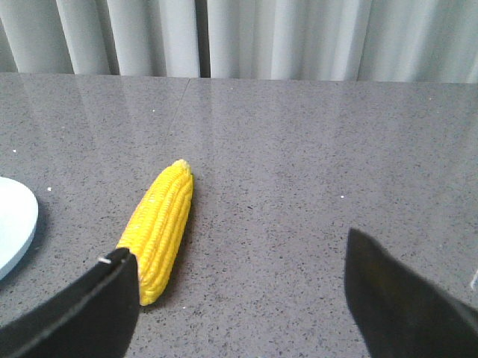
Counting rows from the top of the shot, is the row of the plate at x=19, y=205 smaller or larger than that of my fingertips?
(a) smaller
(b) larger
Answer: a
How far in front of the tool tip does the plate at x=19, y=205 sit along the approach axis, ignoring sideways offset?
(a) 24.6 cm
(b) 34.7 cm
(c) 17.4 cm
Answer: a
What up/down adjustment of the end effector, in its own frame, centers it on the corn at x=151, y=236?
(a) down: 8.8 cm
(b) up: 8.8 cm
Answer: a
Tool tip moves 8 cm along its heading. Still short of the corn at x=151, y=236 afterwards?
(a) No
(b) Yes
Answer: b
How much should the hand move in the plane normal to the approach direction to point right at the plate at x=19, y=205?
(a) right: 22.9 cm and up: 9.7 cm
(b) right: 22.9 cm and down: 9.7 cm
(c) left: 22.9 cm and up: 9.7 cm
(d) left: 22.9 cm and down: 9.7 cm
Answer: d
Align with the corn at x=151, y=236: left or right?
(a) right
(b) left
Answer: b
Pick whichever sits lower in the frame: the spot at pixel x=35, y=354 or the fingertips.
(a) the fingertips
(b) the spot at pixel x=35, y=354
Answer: b
